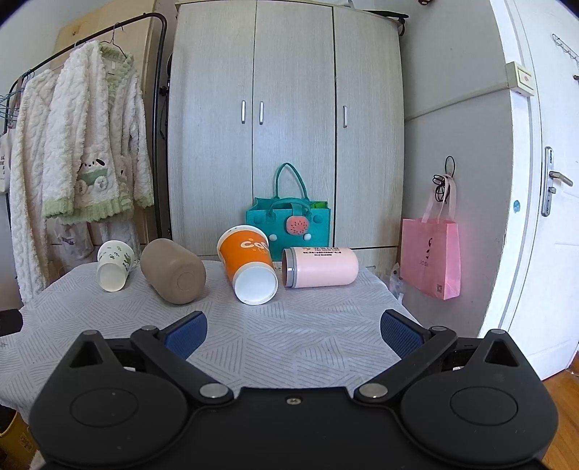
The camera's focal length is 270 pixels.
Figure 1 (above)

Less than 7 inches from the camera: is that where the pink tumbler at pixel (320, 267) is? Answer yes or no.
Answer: no
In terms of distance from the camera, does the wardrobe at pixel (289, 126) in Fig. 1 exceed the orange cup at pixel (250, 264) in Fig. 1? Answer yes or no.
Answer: yes
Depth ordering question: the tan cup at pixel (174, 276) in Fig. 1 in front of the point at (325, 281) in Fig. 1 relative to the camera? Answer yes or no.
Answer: yes
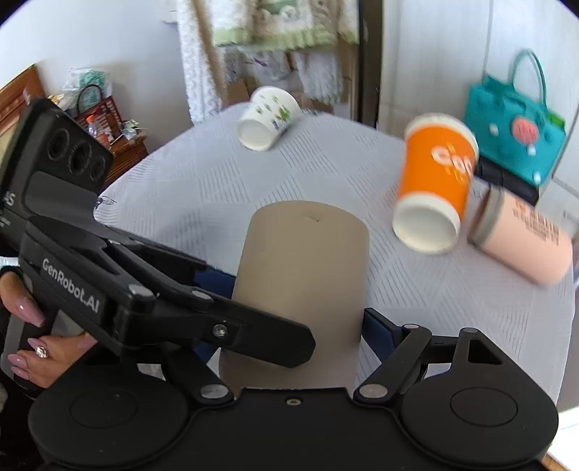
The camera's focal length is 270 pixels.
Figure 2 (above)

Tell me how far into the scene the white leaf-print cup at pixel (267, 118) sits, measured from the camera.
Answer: 12.3 inches
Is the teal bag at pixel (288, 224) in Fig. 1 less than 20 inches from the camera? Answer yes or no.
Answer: no
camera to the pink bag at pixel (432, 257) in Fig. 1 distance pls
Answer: 34.5 inches
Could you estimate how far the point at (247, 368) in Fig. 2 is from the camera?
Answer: 3.9 inches
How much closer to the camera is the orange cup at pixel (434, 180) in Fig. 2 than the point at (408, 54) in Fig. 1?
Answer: 29.9 inches
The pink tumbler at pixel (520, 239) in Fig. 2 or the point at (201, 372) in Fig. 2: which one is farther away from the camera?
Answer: the pink tumbler at pixel (520, 239) in Fig. 2
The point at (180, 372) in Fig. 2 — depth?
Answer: 2.5 inches
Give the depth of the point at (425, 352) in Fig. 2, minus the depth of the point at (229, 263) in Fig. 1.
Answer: -12.0 inches
